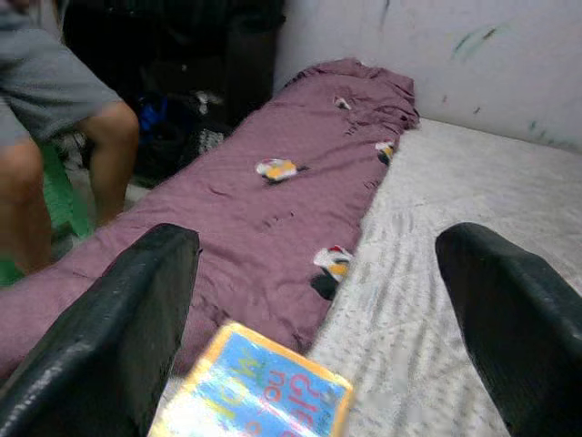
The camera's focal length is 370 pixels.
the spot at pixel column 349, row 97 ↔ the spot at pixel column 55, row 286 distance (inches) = 40
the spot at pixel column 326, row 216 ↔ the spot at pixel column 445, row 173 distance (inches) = 18
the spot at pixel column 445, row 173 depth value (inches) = 39
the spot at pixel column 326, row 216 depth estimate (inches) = 29
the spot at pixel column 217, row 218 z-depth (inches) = 27
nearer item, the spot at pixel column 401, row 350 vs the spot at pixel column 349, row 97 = spot at pixel column 401, row 350
